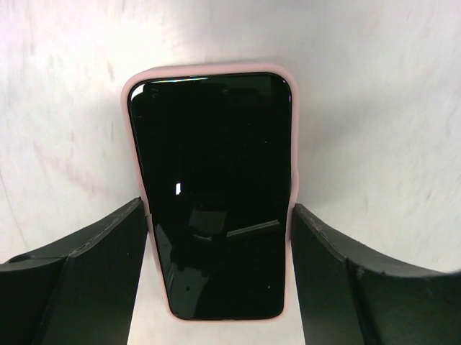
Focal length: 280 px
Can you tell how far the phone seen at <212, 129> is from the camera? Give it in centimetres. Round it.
12 centimetres
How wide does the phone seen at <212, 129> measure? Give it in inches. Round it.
3 inches
